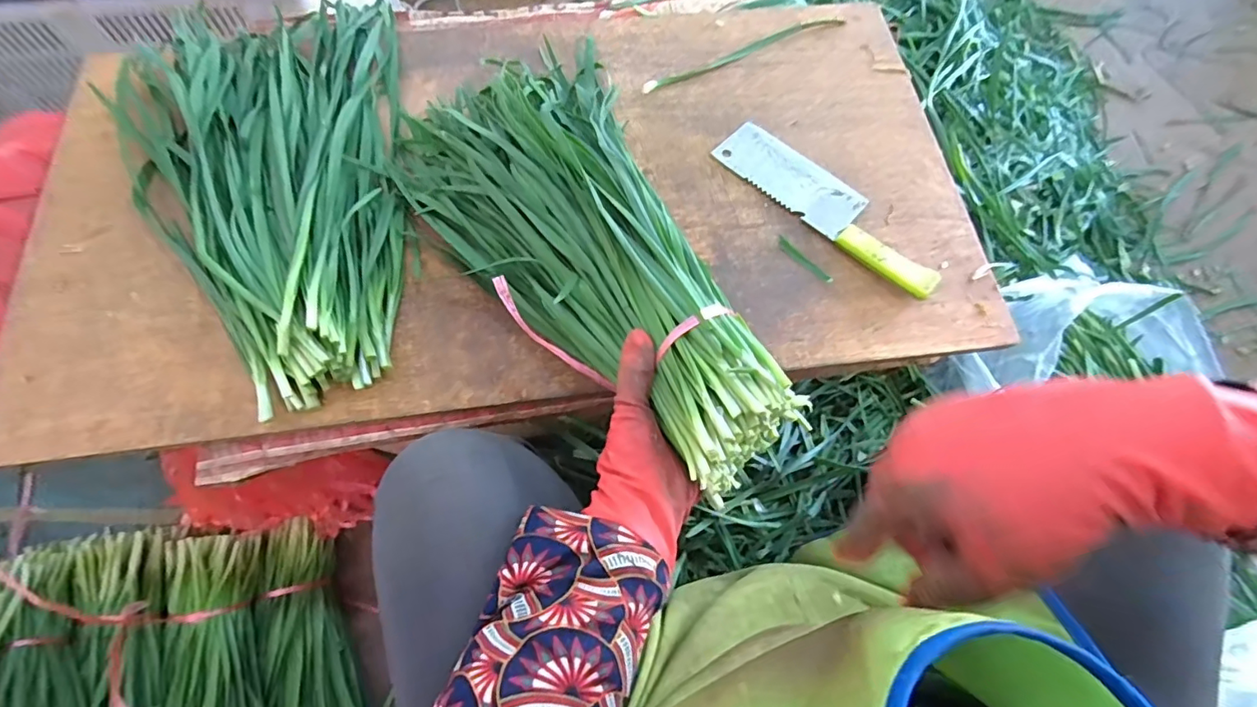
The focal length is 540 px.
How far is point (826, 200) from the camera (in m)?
0.522
